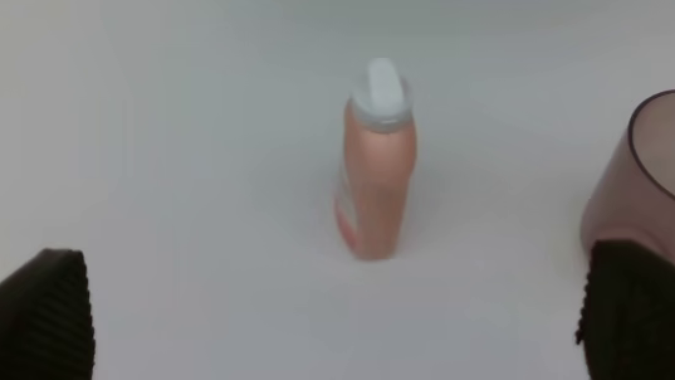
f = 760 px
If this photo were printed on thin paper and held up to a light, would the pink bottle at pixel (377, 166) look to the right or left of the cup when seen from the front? left
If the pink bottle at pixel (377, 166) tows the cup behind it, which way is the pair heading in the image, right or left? left
